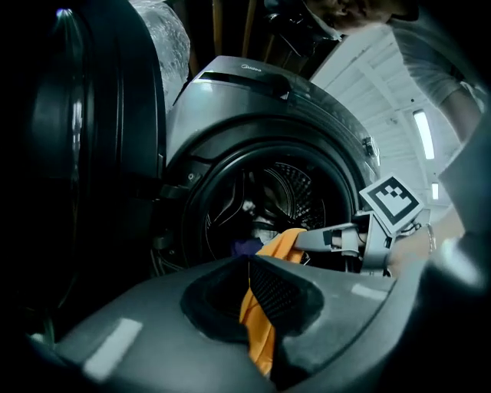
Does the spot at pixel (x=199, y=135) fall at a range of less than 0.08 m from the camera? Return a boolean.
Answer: False
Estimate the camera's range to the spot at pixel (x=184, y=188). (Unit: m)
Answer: Roughly 0.163 m
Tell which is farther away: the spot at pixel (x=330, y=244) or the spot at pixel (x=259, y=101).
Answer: The spot at pixel (x=259, y=101)
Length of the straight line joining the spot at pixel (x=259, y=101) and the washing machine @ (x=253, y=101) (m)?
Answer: Roughly 0.011 m
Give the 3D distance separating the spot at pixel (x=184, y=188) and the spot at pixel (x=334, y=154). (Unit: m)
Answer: Roughly 0.300 m
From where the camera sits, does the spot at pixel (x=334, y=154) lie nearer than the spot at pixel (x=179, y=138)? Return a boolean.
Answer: False
